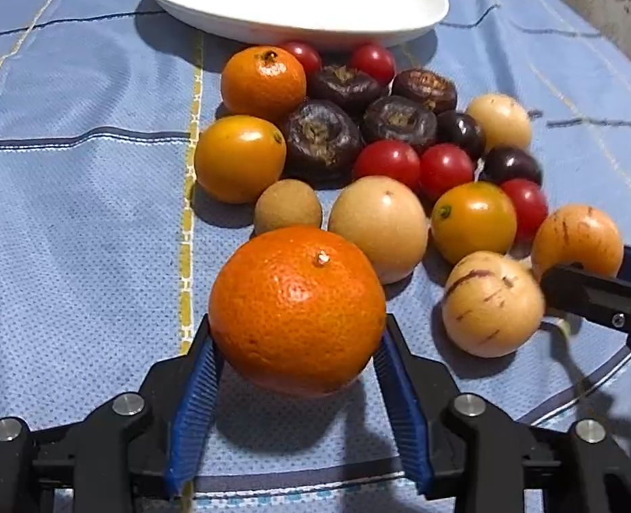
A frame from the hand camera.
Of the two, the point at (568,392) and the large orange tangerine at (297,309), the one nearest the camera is the large orange tangerine at (297,309).
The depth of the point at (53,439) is 6.9 cm.
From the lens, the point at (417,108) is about 20.8 cm away.
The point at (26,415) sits 11.0 cm from the camera.
